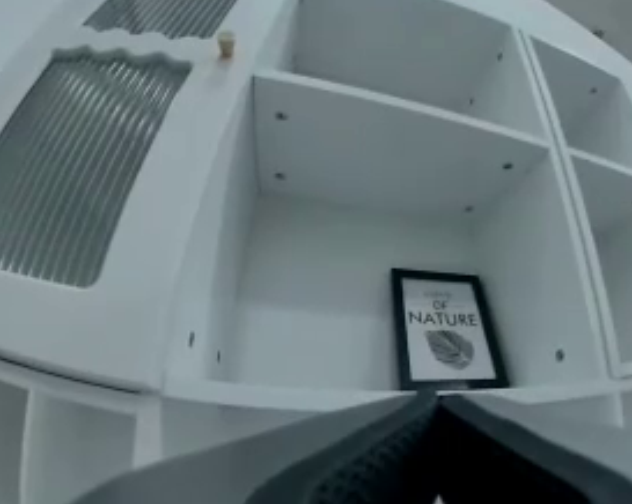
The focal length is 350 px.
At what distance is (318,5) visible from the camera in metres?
0.55

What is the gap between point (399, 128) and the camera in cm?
40.4

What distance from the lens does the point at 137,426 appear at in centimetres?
23.8

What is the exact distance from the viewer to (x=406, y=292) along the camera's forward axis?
0.51m

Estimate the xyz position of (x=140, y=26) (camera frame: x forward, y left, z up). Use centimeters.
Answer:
(37.6, 22.4, 25.5)

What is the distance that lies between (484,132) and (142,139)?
372 mm

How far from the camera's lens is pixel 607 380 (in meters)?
0.26

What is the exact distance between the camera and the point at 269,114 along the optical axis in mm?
416

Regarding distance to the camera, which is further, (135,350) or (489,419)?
(135,350)

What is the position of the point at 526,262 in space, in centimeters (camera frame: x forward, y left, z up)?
(41.3, -28.0, -1.7)

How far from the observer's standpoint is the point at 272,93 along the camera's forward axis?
15.22 inches

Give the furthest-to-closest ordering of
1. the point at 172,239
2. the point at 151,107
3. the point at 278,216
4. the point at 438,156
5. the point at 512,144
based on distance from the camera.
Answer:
the point at 278,216 > the point at 438,156 > the point at 512,144 > the point at 151,107 > the point at 172,239

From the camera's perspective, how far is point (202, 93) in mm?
333

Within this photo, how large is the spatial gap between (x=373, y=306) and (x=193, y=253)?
0.994ft

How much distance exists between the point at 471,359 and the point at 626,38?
215.22 inches

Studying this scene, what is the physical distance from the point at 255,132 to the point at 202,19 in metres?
0.15

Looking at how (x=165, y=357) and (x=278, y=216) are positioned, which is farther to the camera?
(x=278, y=216)

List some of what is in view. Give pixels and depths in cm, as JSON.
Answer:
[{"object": "shelf", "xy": [392, 116], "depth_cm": 39.0}]
